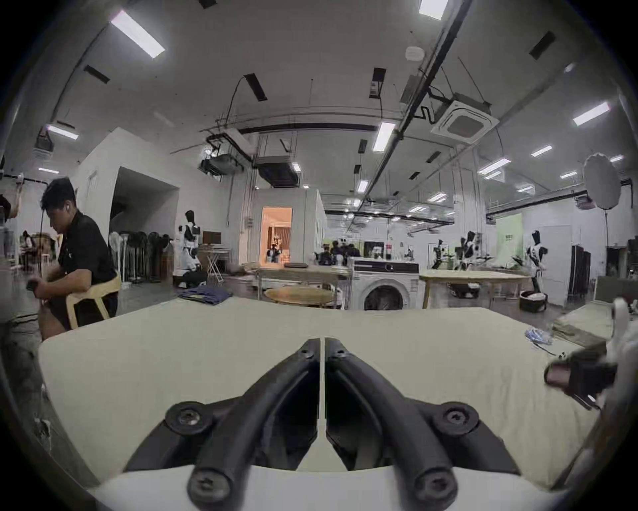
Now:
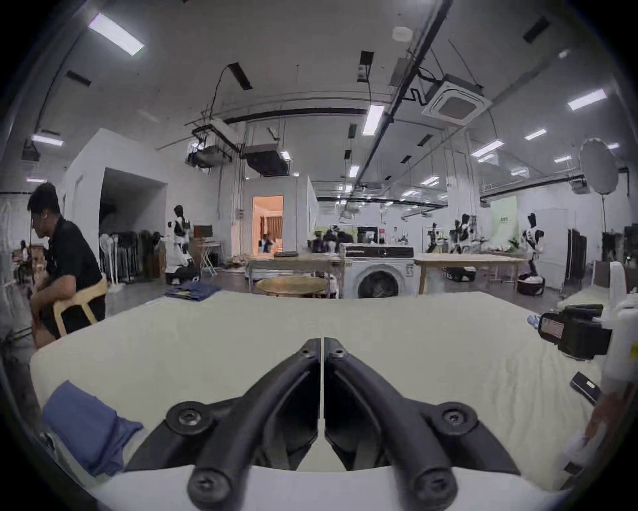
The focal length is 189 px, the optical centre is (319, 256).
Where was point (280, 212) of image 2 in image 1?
[288, 223]
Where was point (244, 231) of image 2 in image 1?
[252, 240]
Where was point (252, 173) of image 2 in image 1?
[263, 184]
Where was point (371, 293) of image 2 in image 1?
[376, 306]
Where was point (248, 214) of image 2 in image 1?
[257, 223]
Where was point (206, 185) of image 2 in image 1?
[217, 192]
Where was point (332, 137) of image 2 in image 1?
[342, 152]
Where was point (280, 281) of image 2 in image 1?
[287, 291]
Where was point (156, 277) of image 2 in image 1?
[162, 279]
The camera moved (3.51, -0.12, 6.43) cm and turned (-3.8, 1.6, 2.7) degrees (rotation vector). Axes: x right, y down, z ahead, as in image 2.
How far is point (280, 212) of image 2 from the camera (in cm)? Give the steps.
Same point in image 1: (288, 223)
Lens distortion: small
Without the rotation = (288, 223) rotated by (3.8, -1.6, -2.7) degrees = (280, 211)
Disparity in y = 211 − 212 = -1 px, too small to triangulate
Depth ≈ 656.0 cm
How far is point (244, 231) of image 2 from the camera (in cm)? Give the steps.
Same point in image 1: (252, 240)
Lens distortion: small
Without the rotation = (252, 240) rotated by (3.8, -1.6, -2.7) degrees = (244, 230)
Disparity in y = 230 − 231 = -1 px, too small to triangulate
Depth ≈ 632.2 cm
